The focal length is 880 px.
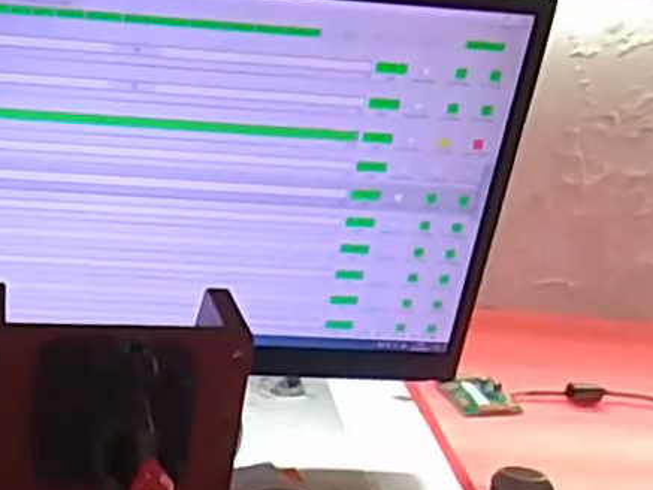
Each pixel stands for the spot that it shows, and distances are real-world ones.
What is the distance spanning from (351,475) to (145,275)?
0.224m

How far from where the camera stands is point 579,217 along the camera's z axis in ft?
3.212

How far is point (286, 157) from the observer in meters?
0.646

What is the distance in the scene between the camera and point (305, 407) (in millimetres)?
772

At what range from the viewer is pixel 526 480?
0.505 metres

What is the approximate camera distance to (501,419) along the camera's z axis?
799 mm

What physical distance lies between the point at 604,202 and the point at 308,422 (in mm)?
417

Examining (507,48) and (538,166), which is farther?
(538,166)

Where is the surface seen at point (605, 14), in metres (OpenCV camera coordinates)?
(0.257, -0.221, 0.895)

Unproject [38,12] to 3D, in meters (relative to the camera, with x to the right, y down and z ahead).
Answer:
(-0.184, -0.149, 0.534)

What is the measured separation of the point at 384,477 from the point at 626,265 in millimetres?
427

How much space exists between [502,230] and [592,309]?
13.6cm

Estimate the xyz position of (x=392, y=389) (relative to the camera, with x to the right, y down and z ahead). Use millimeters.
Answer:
(54, 130, 829)

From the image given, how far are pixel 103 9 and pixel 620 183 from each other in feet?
2.030

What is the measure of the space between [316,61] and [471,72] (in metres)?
0.107

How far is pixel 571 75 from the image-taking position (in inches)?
35.74

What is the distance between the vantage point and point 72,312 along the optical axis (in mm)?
651

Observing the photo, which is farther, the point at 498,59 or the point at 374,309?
the point at 374,309

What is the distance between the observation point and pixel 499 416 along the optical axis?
0.803m

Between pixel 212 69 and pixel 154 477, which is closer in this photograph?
pixel 154 477

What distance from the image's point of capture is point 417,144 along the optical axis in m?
0.644

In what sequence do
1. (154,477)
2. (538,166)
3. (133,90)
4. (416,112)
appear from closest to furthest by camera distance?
(154,477) → (133,90) → (416,112) → (538,166)

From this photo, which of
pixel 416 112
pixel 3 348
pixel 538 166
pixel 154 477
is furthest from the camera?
pixel 538 166
